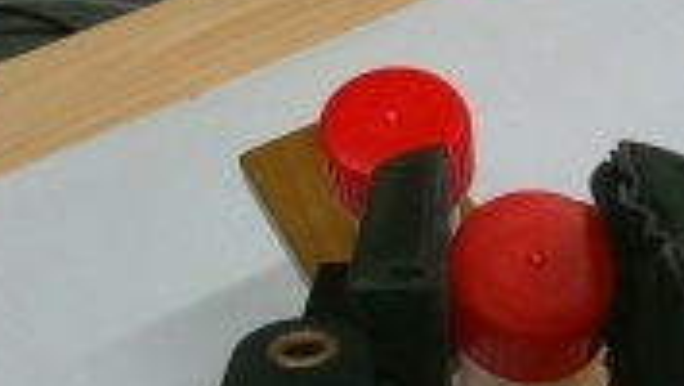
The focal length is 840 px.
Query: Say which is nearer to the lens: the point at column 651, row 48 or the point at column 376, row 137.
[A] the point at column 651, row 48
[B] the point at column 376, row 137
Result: [B]
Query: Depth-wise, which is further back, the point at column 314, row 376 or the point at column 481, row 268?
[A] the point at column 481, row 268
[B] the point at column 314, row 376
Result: [A]
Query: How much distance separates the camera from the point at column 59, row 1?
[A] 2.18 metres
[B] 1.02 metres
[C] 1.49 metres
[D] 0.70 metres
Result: [C]
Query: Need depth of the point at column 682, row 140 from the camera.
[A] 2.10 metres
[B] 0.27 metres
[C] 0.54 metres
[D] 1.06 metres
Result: [B]
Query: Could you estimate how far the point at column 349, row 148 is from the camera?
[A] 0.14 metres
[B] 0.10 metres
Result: [B]
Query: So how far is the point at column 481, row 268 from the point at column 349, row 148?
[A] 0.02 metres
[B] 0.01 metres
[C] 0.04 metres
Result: [A]
